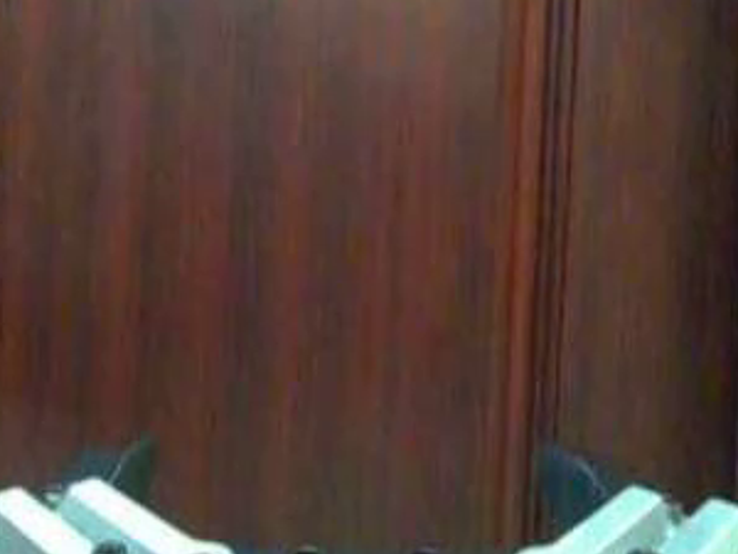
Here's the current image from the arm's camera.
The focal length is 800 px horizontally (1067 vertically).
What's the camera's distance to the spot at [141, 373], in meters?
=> I'd estimate 0.56 metres.
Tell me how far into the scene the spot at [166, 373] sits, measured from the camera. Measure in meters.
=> It's roughly 0.56 metres from the lens.
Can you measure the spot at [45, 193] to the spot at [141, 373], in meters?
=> I'd say 0.12 metres.
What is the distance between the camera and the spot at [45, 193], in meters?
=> Somewhere near 0.55 metres.
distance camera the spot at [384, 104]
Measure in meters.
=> About 0.54 metres.
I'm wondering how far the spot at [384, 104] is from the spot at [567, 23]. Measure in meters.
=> roughly 0.13 metres
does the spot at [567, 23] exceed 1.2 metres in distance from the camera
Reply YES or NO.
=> NO.
